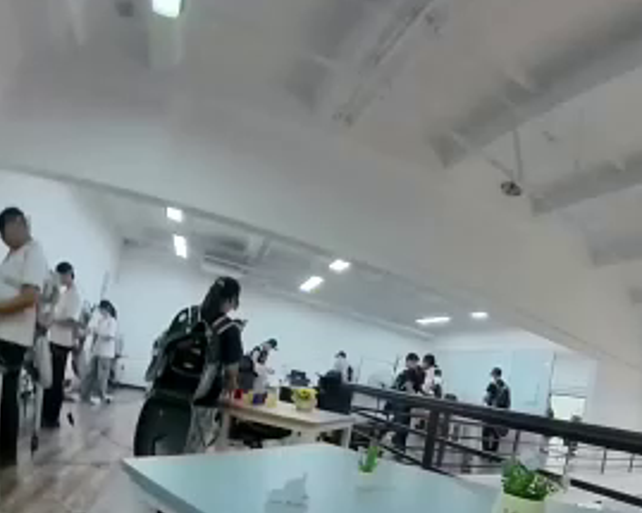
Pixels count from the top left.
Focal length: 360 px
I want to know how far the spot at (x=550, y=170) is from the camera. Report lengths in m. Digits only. 3.67
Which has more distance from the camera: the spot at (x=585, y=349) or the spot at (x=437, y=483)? spot at (x=585, y=349)
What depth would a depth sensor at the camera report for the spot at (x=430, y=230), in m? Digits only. 3.89
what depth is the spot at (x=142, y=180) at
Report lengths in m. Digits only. 3.18
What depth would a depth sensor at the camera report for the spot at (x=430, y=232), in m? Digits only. 3.88
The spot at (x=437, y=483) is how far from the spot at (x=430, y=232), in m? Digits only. 3.24
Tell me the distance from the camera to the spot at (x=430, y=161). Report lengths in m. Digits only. 4.06
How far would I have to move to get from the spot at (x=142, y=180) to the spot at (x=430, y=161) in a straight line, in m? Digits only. 2.80
